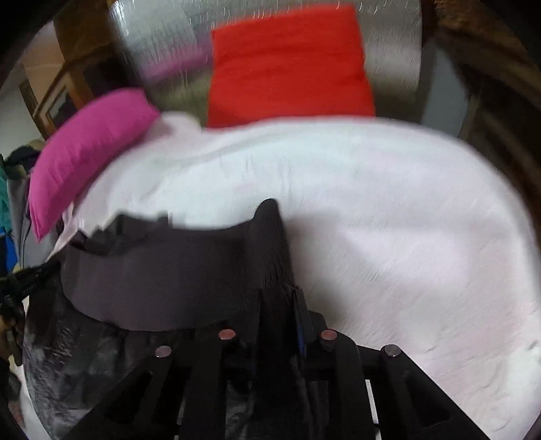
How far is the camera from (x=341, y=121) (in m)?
0.379

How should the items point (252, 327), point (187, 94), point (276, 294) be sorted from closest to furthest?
point (252, 327)
point (276, 294)
point (187, 94)

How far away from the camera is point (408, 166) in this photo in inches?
10.42

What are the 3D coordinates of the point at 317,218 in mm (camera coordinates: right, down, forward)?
(52, -1, 234)

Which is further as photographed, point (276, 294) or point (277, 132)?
point (277, 132)

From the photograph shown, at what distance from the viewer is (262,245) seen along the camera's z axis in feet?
0.543

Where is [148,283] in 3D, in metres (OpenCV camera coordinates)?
(-0.114, 0.056, 0.167)

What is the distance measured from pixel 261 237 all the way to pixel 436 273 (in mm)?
176

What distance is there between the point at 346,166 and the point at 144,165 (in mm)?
375

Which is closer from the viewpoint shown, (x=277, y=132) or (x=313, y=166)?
(x=313, y=166)

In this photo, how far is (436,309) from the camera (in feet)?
0.451

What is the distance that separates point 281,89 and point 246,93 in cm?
8.6

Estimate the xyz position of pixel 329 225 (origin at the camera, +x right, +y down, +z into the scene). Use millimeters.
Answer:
(63, 5, 225)

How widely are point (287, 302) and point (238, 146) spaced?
12.56 inches

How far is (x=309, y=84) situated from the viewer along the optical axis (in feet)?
1.332

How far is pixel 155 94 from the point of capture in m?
0.664

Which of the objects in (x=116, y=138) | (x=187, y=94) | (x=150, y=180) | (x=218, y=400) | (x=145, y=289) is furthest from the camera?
(x=187, y=94)

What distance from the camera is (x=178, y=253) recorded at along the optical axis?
0.605 feet

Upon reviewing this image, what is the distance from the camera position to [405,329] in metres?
0.137

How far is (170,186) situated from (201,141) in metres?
0.130

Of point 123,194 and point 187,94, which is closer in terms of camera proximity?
point 123,194

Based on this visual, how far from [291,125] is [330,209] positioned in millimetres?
228

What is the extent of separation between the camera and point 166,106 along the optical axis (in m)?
0.715
